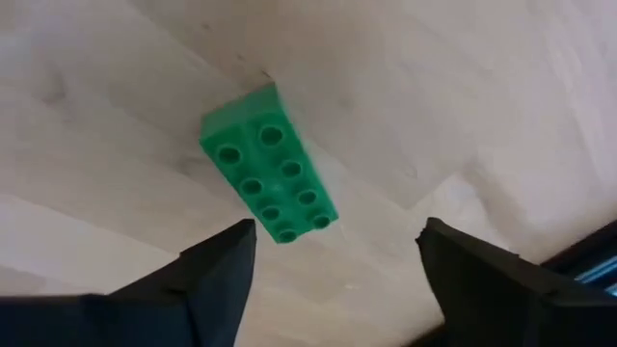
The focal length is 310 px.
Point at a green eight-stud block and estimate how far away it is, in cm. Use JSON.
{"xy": [270, 178], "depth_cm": 10.5}
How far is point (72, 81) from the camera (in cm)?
10.3
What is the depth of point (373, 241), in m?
0.187
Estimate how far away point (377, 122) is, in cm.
13.5
